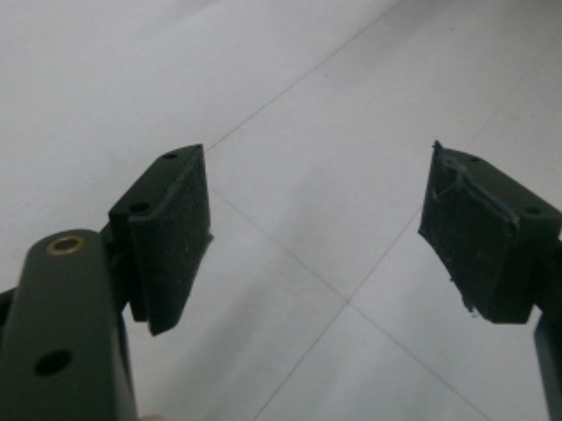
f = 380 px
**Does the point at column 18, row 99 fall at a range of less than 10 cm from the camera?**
nope

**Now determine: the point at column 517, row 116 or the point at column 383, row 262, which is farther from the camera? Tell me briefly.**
My answer is the point at column 517, row 116.

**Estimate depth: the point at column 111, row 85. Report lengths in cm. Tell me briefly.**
Somewhere near 19.6 cm.

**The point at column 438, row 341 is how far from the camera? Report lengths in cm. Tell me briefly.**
About 14.3 cm.

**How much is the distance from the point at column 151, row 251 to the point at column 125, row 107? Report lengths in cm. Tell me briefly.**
Roughly 13.5 cm.

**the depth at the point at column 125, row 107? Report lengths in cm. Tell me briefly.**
Somewhere near 18.9 cm.

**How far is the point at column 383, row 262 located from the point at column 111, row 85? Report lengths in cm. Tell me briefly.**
It's about 16.0 cm.

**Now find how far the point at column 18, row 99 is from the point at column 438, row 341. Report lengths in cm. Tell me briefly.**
Estimated: 21.9 cm.

